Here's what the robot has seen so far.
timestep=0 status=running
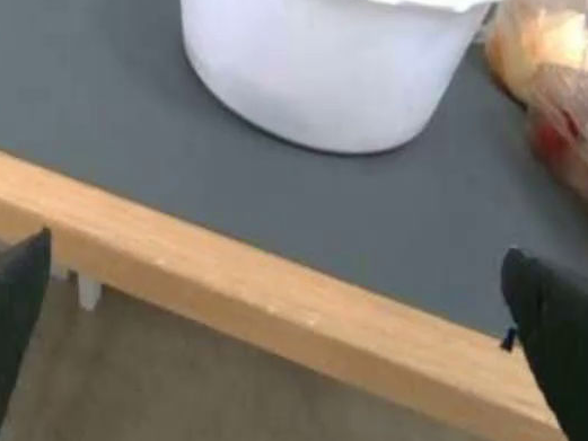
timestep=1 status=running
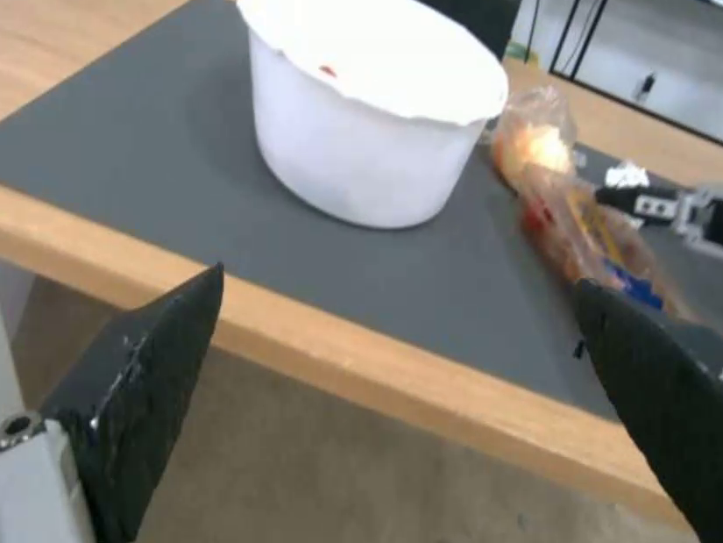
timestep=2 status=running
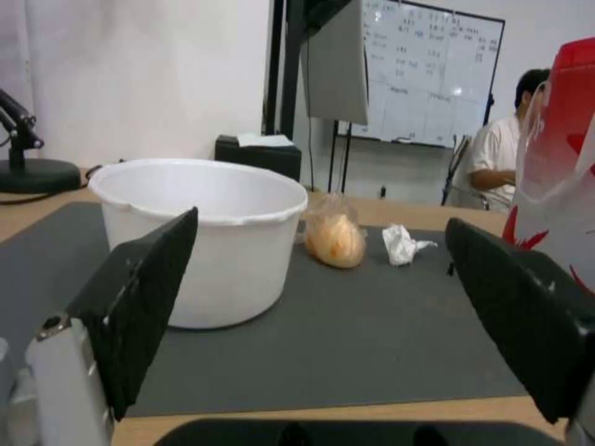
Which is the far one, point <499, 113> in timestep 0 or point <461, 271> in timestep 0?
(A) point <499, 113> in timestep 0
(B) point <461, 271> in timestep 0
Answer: A
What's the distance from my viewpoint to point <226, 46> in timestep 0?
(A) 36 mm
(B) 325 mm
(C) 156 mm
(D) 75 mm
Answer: B
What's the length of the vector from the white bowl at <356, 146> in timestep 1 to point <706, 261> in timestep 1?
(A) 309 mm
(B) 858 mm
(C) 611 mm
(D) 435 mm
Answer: D
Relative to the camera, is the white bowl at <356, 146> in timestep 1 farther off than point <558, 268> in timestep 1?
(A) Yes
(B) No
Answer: B
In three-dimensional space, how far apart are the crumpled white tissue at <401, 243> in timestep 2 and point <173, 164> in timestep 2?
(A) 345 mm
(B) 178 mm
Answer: A
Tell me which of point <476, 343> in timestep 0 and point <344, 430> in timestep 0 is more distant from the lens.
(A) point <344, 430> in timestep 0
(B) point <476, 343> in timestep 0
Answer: A
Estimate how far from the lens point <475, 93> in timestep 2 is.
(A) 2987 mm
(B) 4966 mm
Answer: A
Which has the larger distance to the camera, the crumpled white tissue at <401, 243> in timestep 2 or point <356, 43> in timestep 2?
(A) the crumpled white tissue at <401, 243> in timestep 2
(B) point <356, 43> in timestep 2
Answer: B
